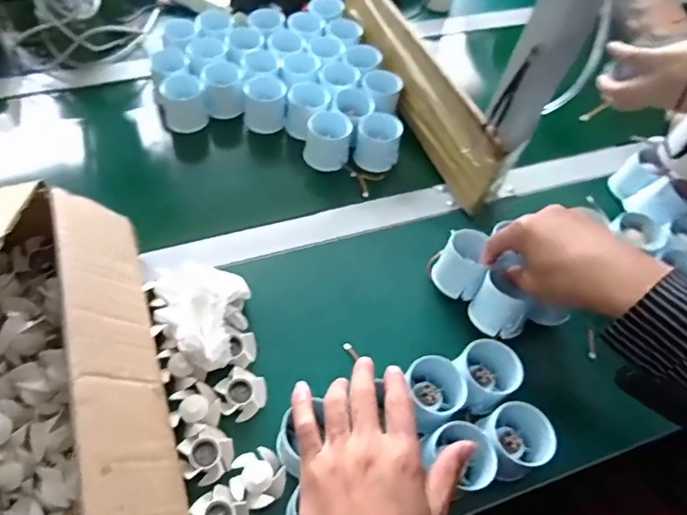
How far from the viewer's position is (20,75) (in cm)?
68.5

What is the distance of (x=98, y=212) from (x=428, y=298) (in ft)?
1.22

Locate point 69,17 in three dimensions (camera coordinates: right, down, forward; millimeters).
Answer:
(-374, -328, 661)

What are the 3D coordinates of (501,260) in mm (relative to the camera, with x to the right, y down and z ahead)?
(156, 3, 513)

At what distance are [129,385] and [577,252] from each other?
35.9 cm

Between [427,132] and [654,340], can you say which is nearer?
[654,340]

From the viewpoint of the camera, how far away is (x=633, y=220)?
23.38 inches

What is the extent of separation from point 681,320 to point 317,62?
0.52 meters

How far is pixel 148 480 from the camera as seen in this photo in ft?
1.10

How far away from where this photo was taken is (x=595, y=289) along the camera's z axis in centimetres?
39.6

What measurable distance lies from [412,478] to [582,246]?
0.726ft

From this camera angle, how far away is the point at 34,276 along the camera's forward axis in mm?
433

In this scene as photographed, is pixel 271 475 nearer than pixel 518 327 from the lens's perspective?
Yes

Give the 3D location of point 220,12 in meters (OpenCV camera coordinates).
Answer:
(-0.180, -0.358, 0.724)

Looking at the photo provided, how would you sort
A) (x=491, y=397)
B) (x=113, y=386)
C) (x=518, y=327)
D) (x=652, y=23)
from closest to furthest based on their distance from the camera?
1. (x=113, y=386)
2. (x=491, y=397)
3. (x=518, y=327)
4. (x=652, y=23)

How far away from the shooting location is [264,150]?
687 millimetres

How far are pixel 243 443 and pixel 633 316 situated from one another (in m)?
0.33

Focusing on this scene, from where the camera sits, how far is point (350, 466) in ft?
1.16

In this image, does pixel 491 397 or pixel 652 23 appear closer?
pixel 491 397

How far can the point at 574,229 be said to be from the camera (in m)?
0.42

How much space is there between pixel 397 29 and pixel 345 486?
22.04 inches

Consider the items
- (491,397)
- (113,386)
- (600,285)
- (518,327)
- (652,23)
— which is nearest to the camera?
(113,386)

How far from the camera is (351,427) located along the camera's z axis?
379mm
